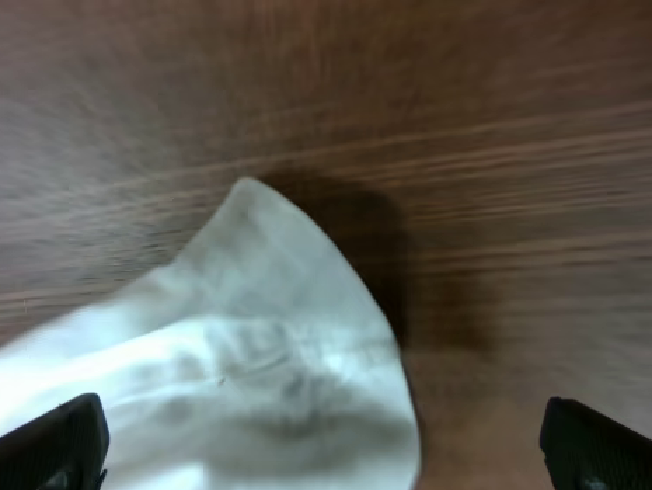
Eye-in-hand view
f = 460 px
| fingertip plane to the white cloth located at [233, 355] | 1.0 inches |
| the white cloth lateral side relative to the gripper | left |
